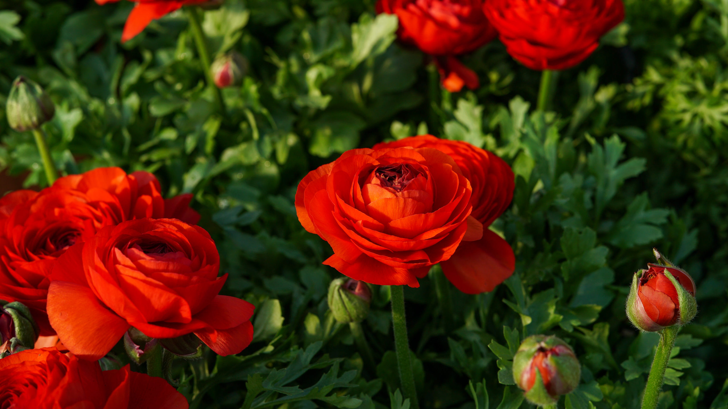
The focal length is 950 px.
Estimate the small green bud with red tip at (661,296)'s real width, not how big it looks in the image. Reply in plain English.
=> 2.7 cm
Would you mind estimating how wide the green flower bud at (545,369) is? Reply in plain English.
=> Around 2.4 cm across.
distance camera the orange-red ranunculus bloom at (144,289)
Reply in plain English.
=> 32.8 cm or so.
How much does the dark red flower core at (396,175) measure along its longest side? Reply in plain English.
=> 1.7 cm.
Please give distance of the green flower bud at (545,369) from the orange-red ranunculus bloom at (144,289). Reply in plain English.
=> roughly 14.1 cm
